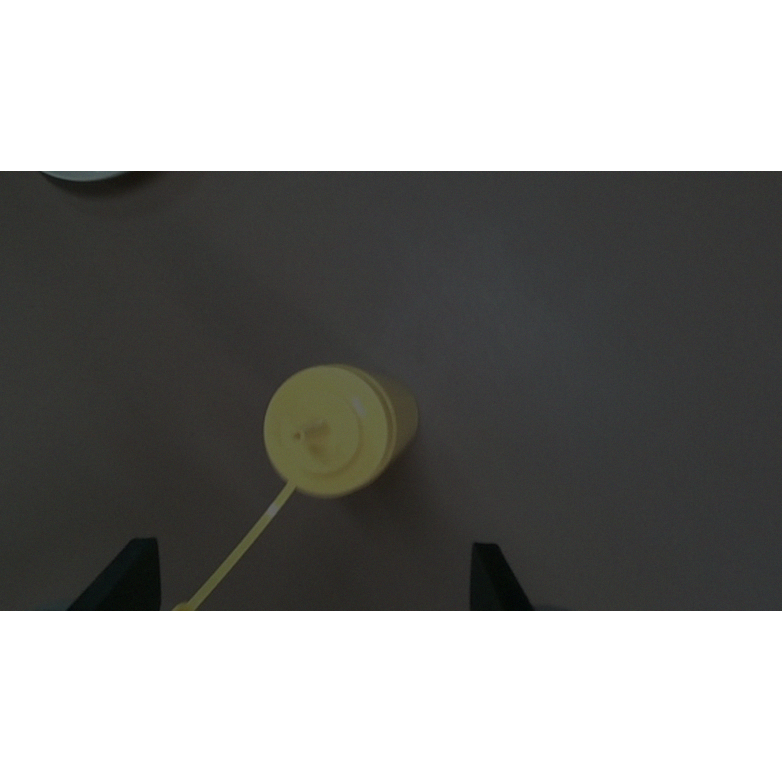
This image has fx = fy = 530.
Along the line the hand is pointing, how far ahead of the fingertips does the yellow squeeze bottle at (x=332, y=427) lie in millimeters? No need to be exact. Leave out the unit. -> 75
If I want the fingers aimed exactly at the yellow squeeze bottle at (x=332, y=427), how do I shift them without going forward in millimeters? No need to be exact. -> 1 right / 21 up
